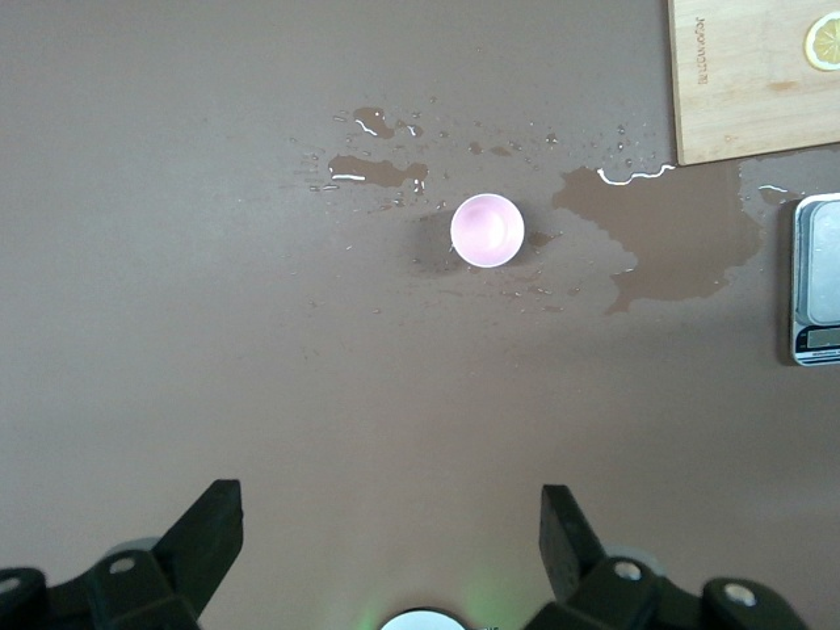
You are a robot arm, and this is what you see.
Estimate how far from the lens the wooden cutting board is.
Approx. 0.565 m.

